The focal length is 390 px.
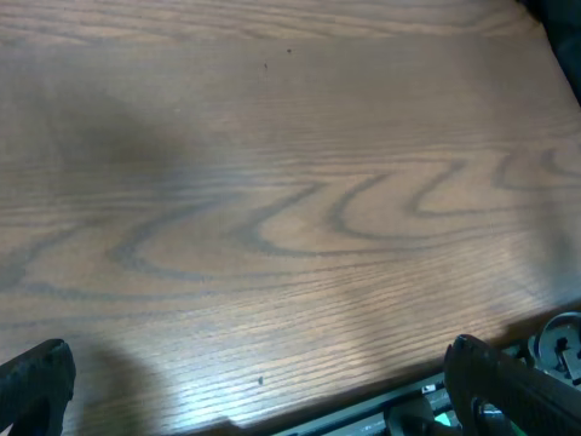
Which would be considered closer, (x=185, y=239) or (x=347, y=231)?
(x=185, y=239)

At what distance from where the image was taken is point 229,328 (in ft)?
1.130

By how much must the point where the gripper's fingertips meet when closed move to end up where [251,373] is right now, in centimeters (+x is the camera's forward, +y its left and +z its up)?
(24.5, 2.7, -10.2)

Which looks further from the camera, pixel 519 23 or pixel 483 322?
pixel 519 23

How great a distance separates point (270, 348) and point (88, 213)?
19.9 centimetres

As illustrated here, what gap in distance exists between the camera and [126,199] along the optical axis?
34.4 centimetres

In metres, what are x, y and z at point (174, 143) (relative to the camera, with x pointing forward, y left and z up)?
(0.374, 0.112, 0.072)

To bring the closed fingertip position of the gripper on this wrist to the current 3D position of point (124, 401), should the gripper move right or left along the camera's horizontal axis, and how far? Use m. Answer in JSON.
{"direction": "left", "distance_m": 0.124}

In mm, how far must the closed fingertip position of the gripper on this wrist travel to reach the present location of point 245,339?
264

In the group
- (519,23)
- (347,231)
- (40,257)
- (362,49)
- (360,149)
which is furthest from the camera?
(519,23)

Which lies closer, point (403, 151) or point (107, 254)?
point (107, 254)

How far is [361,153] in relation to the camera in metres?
0.447

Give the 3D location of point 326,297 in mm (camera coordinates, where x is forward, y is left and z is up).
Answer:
(385, -34, -77)

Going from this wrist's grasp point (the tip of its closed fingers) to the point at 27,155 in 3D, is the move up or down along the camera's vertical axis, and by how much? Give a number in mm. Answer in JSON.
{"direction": "up", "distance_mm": 88}

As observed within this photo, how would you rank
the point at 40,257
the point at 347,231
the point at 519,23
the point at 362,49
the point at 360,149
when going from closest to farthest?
the point at 40,257 < the point at 347,231 < the point at 360,149 < the point at 362,49 < the point at 519,23

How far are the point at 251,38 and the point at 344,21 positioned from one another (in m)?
0.131

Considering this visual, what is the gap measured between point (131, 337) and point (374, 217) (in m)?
0.268

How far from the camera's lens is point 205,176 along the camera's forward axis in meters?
0.376

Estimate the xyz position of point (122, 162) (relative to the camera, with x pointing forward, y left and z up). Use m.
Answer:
(0.351, 0.155, 0.051)

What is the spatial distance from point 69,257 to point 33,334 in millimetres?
65

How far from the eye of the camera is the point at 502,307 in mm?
453

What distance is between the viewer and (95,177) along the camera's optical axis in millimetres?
339

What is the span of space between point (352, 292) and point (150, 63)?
30.7cm

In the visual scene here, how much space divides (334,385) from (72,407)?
0.726 ft

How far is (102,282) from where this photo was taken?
1.044 feet

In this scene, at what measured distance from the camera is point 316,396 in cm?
35.5

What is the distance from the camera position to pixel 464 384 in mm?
89
